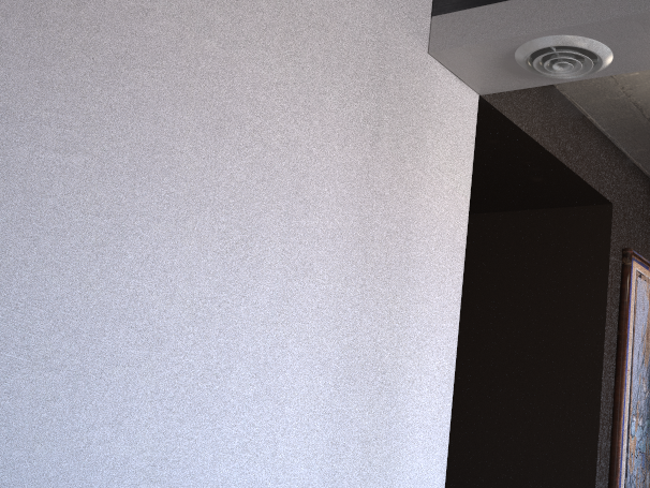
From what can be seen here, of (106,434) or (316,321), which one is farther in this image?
(316,321)

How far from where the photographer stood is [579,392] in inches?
186

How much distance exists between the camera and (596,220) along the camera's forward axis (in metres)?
4.90

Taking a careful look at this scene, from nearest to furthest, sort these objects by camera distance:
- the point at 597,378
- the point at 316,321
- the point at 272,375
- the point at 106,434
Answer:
the point at 106,434 → the point at 272,375 → the point at 316,321 → the point at 597,378

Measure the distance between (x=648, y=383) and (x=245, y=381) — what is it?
3.23 m

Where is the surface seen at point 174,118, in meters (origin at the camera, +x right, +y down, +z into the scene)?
(-0.37, -0.31, 2.39)

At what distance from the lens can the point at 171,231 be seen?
2.36 metres

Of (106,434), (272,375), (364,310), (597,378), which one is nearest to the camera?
(106,434)

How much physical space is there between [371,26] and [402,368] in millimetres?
1128

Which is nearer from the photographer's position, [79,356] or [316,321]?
[79,356]

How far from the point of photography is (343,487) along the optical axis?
2883mm

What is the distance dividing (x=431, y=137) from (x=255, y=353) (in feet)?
3.94

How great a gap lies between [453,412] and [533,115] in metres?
1.79

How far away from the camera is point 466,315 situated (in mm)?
5220

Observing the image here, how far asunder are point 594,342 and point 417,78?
2042mm

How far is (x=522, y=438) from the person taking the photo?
484cm

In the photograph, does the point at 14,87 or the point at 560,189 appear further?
the point at 560,189

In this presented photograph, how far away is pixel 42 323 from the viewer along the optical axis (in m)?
2.05

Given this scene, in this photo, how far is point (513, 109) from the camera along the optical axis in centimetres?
396

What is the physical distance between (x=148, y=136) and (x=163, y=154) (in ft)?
0.20

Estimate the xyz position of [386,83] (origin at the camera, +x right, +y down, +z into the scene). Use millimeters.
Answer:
(205, -529, 3182)

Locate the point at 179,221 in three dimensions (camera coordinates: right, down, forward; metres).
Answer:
(-0.36, -0.05, 2.39)

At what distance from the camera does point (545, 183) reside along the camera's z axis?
469cm
